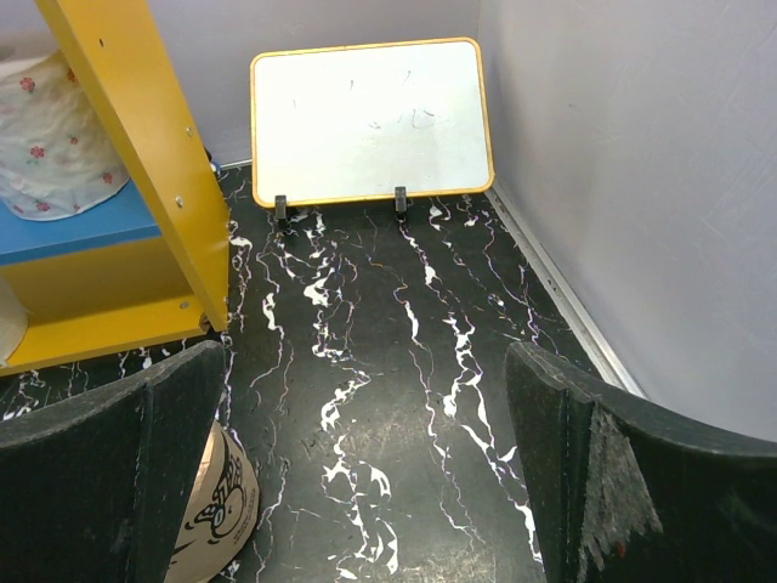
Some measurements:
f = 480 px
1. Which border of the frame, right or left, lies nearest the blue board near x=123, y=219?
left
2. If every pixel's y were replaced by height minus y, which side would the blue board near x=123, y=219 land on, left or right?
left
